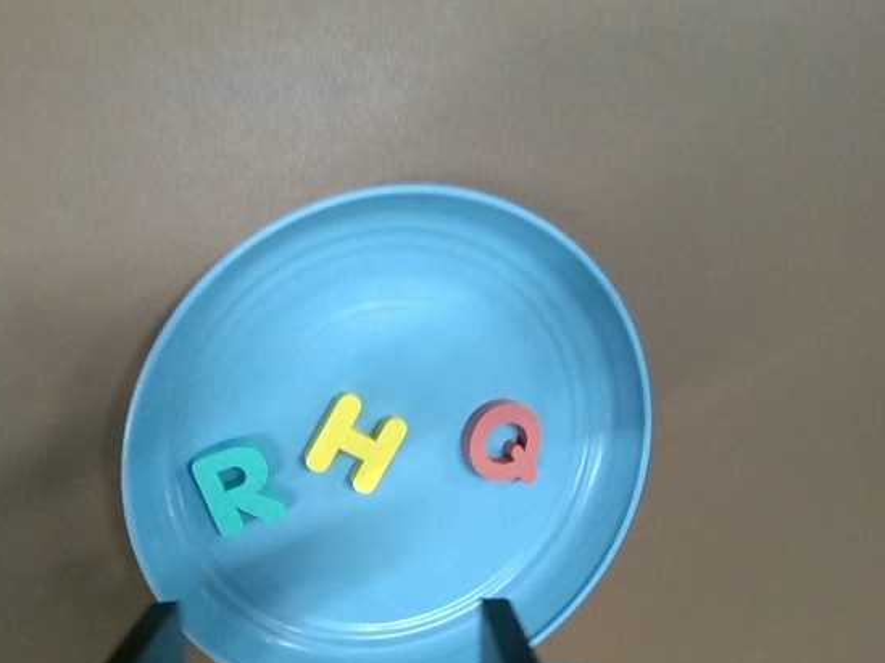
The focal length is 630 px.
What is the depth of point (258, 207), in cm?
21.4
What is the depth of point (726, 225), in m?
0.261
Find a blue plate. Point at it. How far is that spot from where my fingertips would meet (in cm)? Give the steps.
Where the fingertips would meet: at (331, 617), depth ≈ 16.4 cm
Blue plate: at (587, 307), depth ≈ 23.6 cm
Ahead = object depth - fingertip depth = 23.6 - 16.4 = 7.2 cm
Right of the fingertips ≈ 9.2 cm
Down from the fingertips ≈ -9.1 cm
Total distance = √(ahead² + right² + down²) = √(7.2² + 9.2² + (-9.1)²) = 14.8 cm
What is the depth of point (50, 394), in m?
0.212
